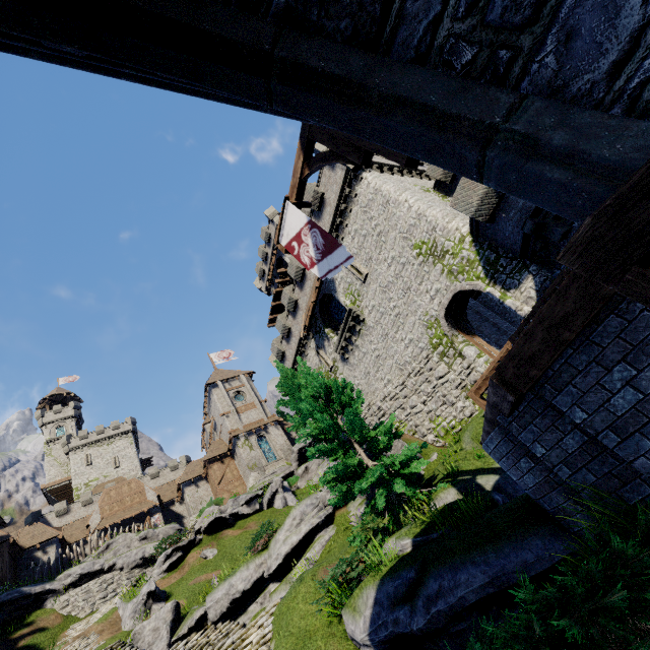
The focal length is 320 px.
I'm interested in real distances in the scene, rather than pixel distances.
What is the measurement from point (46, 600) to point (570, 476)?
1367 inches

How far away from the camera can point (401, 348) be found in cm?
1994

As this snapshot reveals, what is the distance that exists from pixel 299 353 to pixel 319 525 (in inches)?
628

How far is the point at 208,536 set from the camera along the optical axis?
24188 millimetres

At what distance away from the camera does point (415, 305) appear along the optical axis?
18.5m

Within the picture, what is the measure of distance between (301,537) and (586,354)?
588 inches

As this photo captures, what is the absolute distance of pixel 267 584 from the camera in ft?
49.9

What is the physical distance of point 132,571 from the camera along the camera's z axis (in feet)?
84.9

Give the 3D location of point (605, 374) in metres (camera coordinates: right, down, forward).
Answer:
(3.20, 0.56, 3.71)

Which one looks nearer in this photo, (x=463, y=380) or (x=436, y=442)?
(x=463, y=380)

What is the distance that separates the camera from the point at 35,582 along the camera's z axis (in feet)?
79.5

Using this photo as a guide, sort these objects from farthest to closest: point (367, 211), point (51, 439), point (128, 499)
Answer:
point (51, 439) → point (128, 499) → point (367, 211)

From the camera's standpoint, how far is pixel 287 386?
22.9m

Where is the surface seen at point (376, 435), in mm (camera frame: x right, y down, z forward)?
(2038, 4379, 12914)

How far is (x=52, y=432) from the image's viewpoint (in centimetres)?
6225

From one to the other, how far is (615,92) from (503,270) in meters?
14.4

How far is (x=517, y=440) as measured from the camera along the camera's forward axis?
17.4ft

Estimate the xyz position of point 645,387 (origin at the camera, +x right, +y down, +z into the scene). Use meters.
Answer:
(3.41, 0.66, 3.46)

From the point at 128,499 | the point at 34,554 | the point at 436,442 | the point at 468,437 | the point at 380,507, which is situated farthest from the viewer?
the point at 128,499

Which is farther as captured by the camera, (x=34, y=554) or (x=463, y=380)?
(x=34, y=554)

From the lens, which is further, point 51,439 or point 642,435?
point 51,439

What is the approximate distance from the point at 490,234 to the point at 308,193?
1354 cm

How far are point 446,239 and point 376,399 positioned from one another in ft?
37.3
